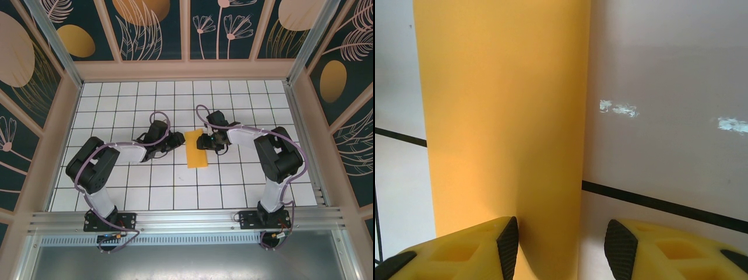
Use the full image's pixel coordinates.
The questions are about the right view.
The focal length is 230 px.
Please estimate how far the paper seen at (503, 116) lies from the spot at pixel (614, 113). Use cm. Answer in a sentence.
The distance of the paper seen at (503, 116) from the spot at pixel (614, 113) is about 4.2 centimeters.
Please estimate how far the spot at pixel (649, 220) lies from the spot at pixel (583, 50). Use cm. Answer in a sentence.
The distance of the spot at pixel (649, 220) from the spot at pixel (583, 50) is about 6.2 centimeters.
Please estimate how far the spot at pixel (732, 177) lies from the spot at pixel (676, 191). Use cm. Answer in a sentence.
The distance of the spot at pixel (732, 177) from the spot at pixel (676, 191) is about 1.6 centimeters.
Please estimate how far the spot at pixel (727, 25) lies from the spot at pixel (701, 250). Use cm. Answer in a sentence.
The distance of the spot at pixel (727, 25) from the spot at pixel (701, 250) is about 6.1 centimeters.
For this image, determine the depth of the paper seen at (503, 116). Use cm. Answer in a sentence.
The camera sees the paper seen at (503, 116) at a depth of 9.0 centimeters.
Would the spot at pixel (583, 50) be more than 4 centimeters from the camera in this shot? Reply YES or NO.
YES
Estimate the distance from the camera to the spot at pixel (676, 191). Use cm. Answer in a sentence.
The spot at pixel (676, 191) lies at roughly 7.5 centimeters from the camera.
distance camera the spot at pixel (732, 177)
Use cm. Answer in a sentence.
The picture puts the spot at pixel (732, 177) at a depth of 6.8 centimeters.
